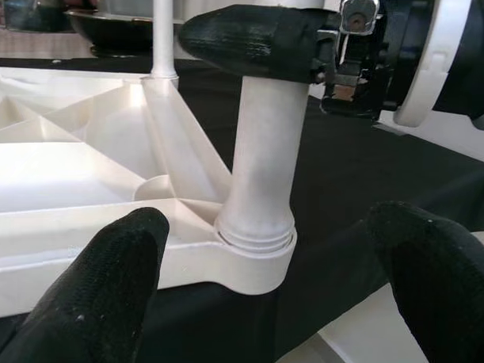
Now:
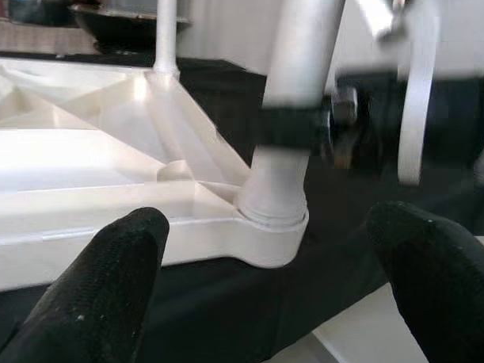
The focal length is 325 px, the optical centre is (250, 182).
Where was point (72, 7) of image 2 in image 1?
[68, 12]
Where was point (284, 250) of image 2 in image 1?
[270, 277]
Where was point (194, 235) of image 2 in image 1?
[173, 261]
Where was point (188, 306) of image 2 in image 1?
[167, 338]
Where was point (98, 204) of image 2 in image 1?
[73, 229]
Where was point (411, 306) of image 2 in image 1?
on the gripper
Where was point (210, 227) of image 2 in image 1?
[190, 253]
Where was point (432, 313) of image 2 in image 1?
on the gripper
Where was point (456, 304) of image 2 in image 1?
on the gripper
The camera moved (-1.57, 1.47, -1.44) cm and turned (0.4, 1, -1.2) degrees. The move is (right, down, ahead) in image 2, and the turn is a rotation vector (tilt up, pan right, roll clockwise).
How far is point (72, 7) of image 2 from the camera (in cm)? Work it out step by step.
Match in image 1: (68, 12)
Lens distortion: small
Corrected for the turn = (68, 12) rotated by (-0.4, -1, 1.2) degrees = (65, 9)
Disparity in x = 65 - 72 = -7 px, too small to triangulate
Estimated depth ≈ 100.5 cm
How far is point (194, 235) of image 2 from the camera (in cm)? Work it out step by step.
Match in image 1: (173, 261)
Lens distortion: small
Corrected for the turn = (173, 261) rotated by (-0.4, -1, 1.2) degrees = (165, 262)
Disparity in x = 165 - 194 = -29 px
Pixels from centre = 165 - 250 = -85 px
Depth = (focal length · move right - pixels from centre · move ahead) / disparity = (325 · (-1.57) - (-85) · (-1.44)) / (-29) = (-510.25 - 122.4) / (-29) = -632.65 / (-29) = 21.8 cm
